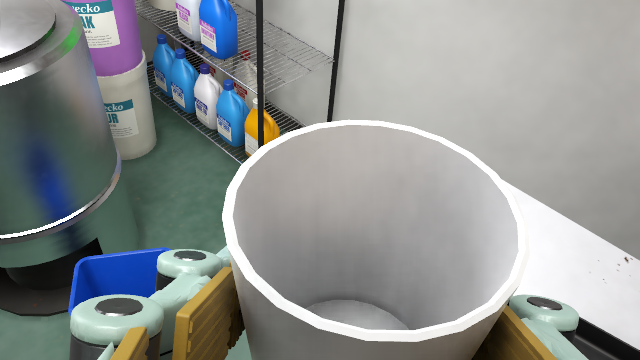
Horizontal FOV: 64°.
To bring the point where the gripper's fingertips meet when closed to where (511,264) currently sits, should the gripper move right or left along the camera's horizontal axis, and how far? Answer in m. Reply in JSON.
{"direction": "right", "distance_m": 0.040}

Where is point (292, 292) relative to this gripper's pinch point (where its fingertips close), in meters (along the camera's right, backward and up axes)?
(-0.026, -0.031, -0.002)

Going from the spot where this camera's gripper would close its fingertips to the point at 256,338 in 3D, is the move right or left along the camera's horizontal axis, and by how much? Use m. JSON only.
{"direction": "left", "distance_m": 0.033}

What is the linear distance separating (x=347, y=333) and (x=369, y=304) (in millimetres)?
125

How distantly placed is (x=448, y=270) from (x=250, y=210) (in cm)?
8.1

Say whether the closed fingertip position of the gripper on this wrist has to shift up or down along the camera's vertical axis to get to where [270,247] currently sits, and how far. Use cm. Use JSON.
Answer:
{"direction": "up", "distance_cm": 2.2}

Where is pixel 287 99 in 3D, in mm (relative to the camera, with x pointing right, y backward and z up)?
(-167, -2621, 414)

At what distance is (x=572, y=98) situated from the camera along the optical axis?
1.563 m

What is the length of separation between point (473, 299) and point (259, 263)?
3.05 inches

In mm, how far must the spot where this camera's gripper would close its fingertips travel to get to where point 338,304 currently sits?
48

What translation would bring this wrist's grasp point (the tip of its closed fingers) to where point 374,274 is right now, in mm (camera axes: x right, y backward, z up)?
(11, -35, 5)

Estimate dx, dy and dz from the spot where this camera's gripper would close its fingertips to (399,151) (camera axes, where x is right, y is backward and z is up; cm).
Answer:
(1.6, 0.6, 5.8)

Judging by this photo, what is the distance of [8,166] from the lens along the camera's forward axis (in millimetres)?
1397

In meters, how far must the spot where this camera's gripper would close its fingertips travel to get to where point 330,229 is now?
0.034

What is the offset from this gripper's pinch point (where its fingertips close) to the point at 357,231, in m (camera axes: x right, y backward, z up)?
(0.002, -0.022, 0.026)

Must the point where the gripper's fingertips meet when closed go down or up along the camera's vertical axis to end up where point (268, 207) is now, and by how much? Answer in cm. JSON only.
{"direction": "up", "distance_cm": 3.8}

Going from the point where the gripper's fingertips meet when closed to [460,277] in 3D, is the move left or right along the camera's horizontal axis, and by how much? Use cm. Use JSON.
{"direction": "right", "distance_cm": 3.8}

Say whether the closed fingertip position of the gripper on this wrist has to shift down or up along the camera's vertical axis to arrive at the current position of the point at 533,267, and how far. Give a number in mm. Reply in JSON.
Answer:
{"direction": "down", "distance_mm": 100}

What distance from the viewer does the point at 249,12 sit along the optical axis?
98.82 inches

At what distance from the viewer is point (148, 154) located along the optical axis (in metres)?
2.538
